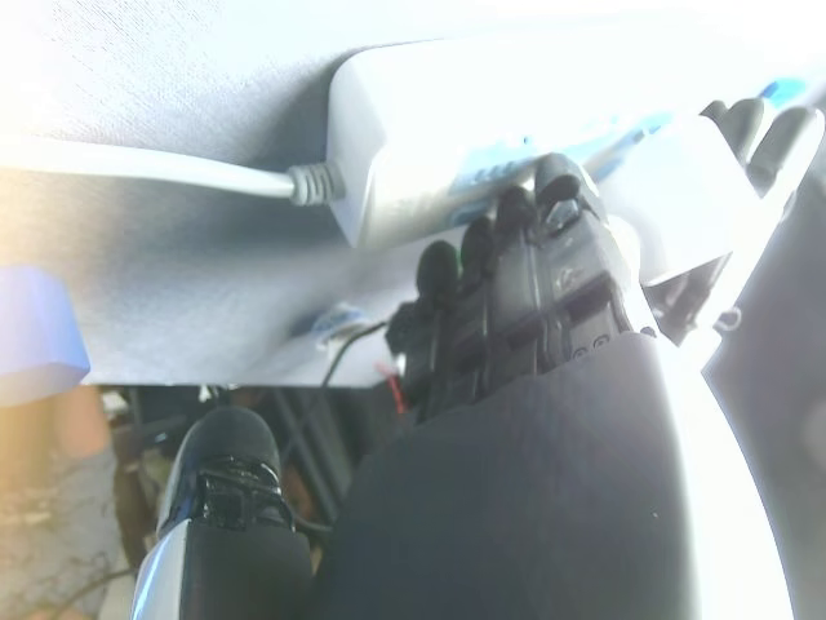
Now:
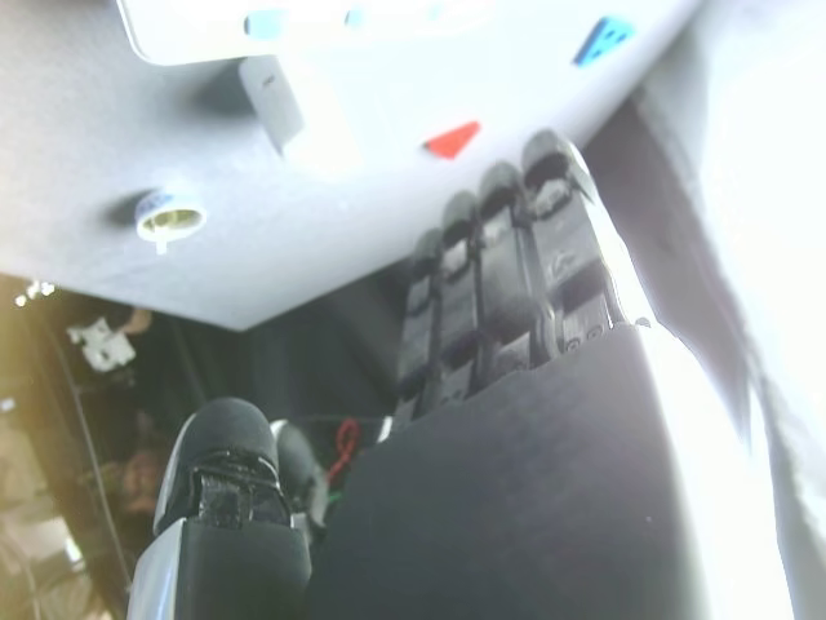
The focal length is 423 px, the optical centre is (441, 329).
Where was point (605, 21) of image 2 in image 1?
[774, 86]
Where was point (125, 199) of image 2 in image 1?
[305, 318]
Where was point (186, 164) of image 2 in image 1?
[359, 285]
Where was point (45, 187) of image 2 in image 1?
[247, 323]
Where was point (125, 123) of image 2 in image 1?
[320, 268]
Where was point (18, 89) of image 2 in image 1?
[243, 264]
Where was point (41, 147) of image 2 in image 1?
[251, 298]
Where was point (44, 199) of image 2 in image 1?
[244, 331]
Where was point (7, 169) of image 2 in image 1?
[221, 318]
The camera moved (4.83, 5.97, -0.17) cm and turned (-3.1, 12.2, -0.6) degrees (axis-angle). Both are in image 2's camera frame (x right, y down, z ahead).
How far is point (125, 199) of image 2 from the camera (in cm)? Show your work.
Same point in image 1: (305, 318)
Lens distortion: small
Without the rotation = (305, 318) rotated by (3.1, -12.2, 0.6) degrees = (196, 291)
Disparity in y = 291 - 199 = 92 px
Pixels from centre = 291 - 329 = -38 px
Depth = (focal length * move down - pixels from centre * move ahead) / disparity = (423 * 5.97 - (-38) * (-0.17)) / 92 = (2525.31 - 6.46) / 92 = 2518.85 / 92 = 27.4 cm
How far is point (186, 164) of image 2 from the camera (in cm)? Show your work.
Same point in image 1: (359, 285)
Lens distortion: small
Without the rotation = (359, 285) rotated by (3.1, -12.2, 0.6) degrees = (260, 256)
Disparity in y = 256 - 164 = 92 px
Pixels from centre = 256 - 329 = -73 px
Depth = (focal length * move down - pixels from centre * move ahead) / disparity = (423 * 5.97 - (-73) * (-0.17)) / 92 = (2525.31 - 12.41) / 92 = 2512.9 / 92 = 27.3 cm
